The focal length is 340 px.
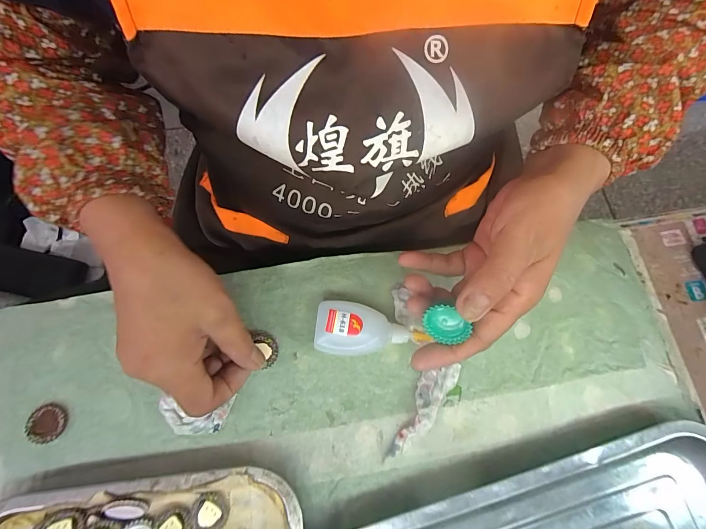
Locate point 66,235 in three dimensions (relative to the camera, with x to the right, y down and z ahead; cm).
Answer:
(-48.9, -5.0, 58.2)

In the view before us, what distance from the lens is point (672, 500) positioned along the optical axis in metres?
0.274

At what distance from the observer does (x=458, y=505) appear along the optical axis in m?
0.248

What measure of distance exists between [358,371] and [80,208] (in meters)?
0.239

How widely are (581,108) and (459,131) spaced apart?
10.4 centimetres

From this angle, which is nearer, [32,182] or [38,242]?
[32,182]

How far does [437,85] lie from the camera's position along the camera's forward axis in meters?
0.207

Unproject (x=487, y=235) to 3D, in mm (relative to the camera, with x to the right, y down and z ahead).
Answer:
(106, -23, 270)

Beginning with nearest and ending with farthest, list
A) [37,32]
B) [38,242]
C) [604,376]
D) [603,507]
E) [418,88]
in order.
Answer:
[418,88], [37,32], [603,507], [604,376], [38,242]

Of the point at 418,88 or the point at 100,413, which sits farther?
the point at 100,413

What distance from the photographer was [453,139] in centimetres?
22.6

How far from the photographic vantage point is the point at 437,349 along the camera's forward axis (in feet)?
0.784

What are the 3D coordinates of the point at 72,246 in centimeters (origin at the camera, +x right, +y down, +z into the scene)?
(-46.3, -3.0, 56.2)

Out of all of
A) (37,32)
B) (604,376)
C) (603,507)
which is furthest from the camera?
(604,376)

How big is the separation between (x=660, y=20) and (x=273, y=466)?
1.492 feet

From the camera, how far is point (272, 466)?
0.276m

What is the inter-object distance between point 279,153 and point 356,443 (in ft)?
0.767

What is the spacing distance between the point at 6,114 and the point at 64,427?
24.0 centimetres

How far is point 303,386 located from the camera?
0.293m

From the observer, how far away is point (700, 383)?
0.306 metres

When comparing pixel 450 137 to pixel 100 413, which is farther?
pixel 100 413

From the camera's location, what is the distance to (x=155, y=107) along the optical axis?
28.9cm

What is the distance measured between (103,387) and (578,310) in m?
0.427
